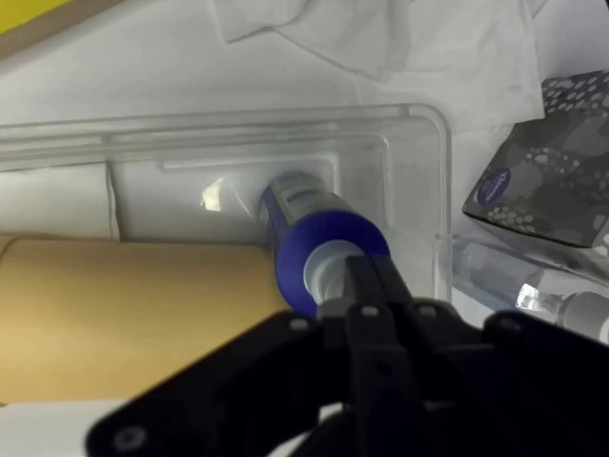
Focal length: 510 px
- Is the grey tissue box at pixel <582, 150> nearer to the point the photo was taken from than the tan cylindrical bottle at pixel <105, 322>?
= No
- Is pixel <424, 130> nearer to the point the photo was taken from than pixel <462, 293>?
= Yes
- Is pixel <602, 298> nearer to the point the photo was taken from than pixel <440, 5>?
= Yes
- What's the z-distance of pixel <349, 45> from the camera? (Unit: metres) Round it. Digits only.
= 0.34
